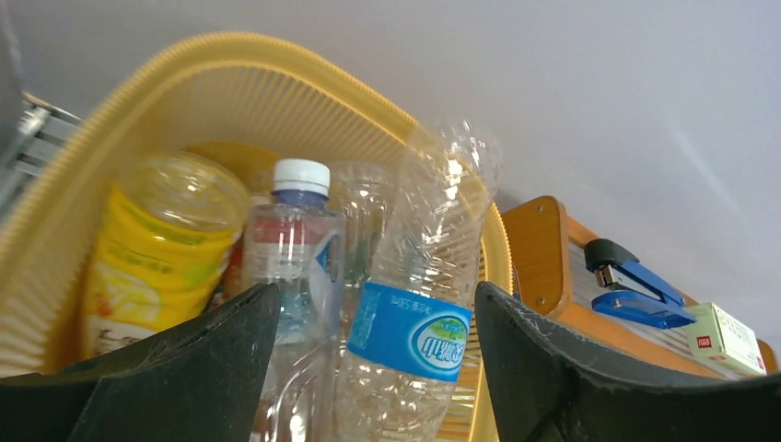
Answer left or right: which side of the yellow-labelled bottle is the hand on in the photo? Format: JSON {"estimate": "right"}
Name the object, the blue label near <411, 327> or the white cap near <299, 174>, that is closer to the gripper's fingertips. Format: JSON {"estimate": "blue label"}
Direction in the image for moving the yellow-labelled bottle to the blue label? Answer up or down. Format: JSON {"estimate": "down"}
